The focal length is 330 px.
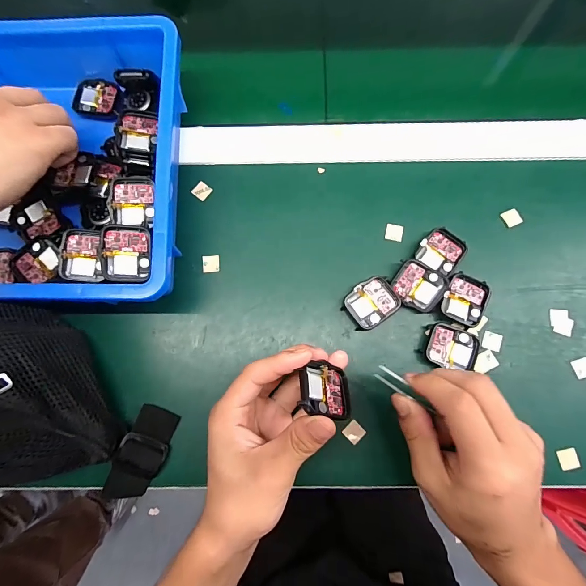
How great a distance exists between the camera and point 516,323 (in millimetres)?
311

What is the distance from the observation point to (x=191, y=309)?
0.307 metres

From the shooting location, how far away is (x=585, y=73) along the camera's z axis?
71.8cm

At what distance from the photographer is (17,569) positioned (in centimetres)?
49.7

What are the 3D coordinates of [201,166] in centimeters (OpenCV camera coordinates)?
(-9.2, -12.5, 33.3)

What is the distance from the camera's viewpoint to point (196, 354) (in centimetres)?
29.7

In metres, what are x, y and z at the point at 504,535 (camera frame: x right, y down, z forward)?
(0.133, 0.154, 0.211)

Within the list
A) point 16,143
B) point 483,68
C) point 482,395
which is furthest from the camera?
point 483,68

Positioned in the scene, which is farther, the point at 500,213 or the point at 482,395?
the point at 500,213

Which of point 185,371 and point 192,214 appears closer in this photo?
point 185,371

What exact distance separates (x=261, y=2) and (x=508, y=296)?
1.099 metres

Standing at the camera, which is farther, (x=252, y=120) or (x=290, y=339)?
(x=252, y=120)

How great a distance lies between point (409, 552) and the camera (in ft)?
1.262

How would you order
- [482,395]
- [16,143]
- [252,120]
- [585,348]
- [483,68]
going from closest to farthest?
1. [482,395]
2. [16,143]
3. [585,348]
4. [252,120]
5. [483,68]

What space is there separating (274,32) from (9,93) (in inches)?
39.85

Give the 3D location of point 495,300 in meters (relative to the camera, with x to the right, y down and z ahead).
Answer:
(0.188, 0.008, 0.317)

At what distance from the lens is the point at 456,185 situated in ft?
1.082

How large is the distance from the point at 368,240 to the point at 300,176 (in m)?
0.094

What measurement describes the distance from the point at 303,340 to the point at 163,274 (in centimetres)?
13.3

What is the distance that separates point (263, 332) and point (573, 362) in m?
0.277

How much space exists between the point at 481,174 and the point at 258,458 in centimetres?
32.1

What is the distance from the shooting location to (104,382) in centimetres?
27.4

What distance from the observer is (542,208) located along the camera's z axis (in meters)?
0.327
